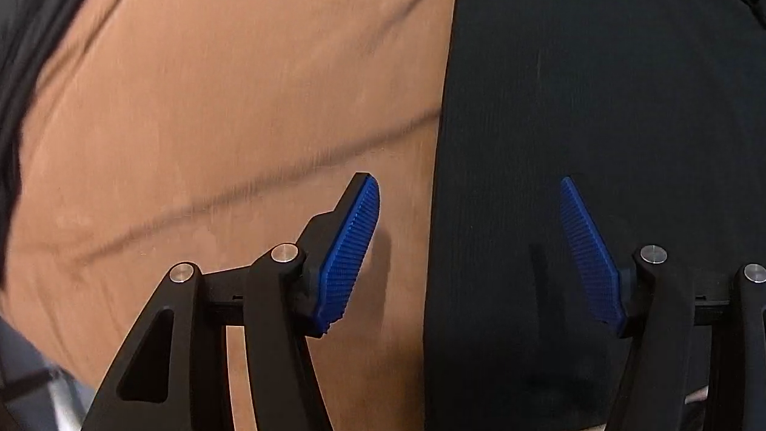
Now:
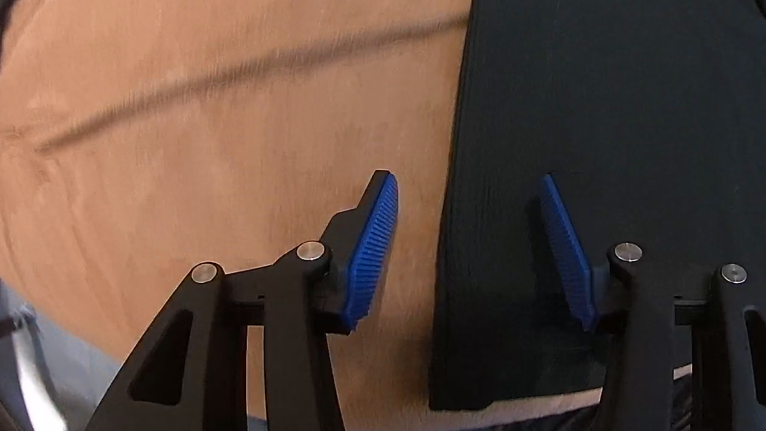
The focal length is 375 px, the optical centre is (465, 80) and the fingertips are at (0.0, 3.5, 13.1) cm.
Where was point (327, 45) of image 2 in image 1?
[308, 162]
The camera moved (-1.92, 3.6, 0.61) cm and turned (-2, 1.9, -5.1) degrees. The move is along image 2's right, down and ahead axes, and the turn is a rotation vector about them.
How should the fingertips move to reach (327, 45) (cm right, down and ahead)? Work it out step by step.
In image 1: (308, 162)
Lens distortion: too large to triangulate
Depth by eye ≈ 14.5 cm
Right of the camera ≈ -5.6 cm
Down from the camera ≈ -1.4 cm
Offset = (right, down, depth) − fingertips = (-5.6, -1.4, 14.5) − (0.0, 3.5, 13.1) = (-5.6, -4.9, 1.4) cm
Would closing now pinch that exact spot? no
